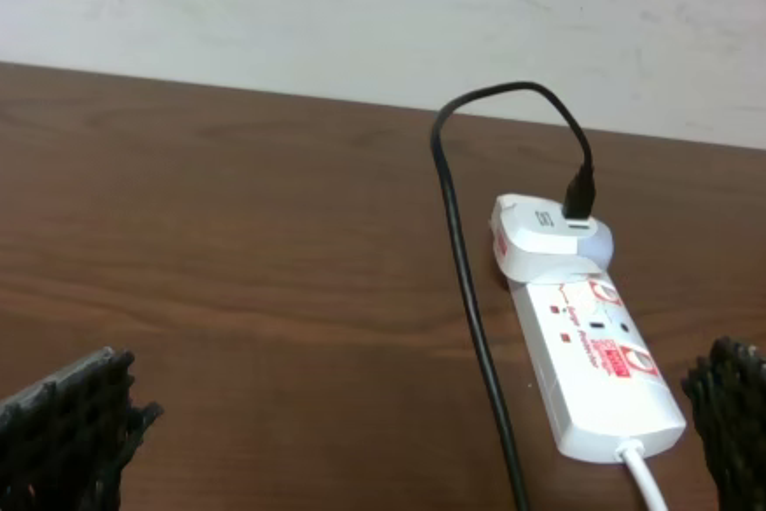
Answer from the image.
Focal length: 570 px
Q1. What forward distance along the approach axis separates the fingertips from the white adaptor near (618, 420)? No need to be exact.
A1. Roughly 5 inches.

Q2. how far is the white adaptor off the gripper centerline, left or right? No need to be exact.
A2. Right by 4 inches.

